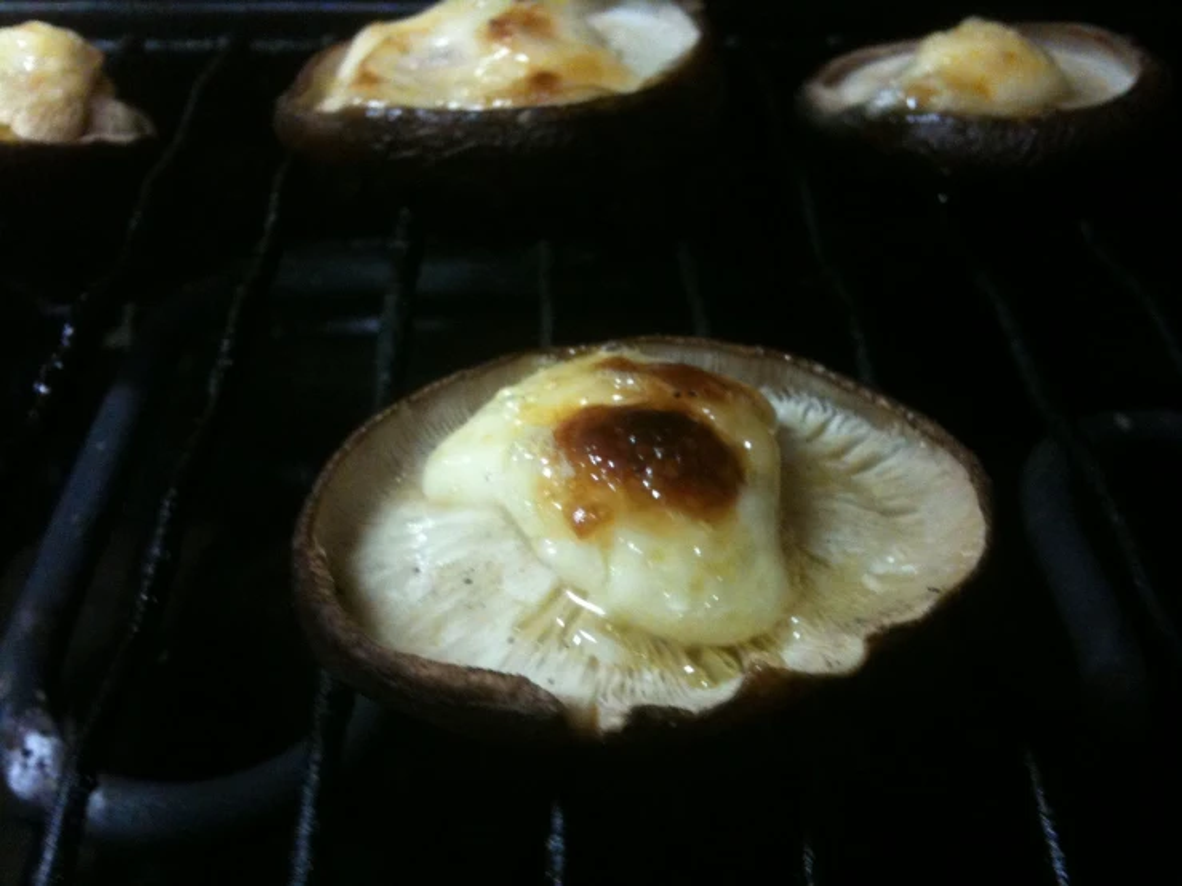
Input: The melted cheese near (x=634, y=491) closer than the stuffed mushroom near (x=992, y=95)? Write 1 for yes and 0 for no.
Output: 1
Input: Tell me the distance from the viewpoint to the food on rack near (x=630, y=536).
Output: 23.6 centimetres.
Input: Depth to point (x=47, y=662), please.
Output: 26.6 centimetres.
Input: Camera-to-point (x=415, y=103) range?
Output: 33.9 centimetres.
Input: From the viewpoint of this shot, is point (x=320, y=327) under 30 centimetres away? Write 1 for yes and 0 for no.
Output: 0
